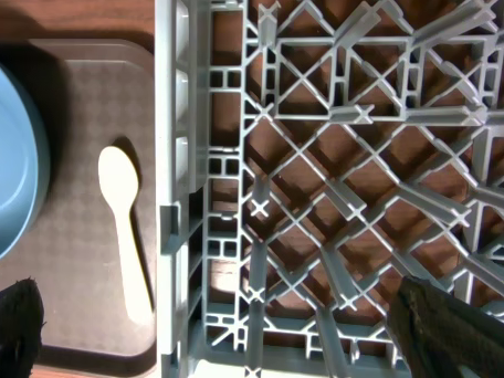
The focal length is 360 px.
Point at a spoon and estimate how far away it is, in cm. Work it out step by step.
Location: (117, 171)
Edge pixels: (114, 148), (136, 322)
Apparent span = √((136 − 114)² + (322 − 148)²) = 175 px
Real span ≈ 16.0 cm
Distance from the camera = focal length × real span ÷ apparent span = 360 × 16.0 ÷ 175 = 32.9 cm
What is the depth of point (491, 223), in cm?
26.4
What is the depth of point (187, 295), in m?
0.252
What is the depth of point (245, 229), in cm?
29.1
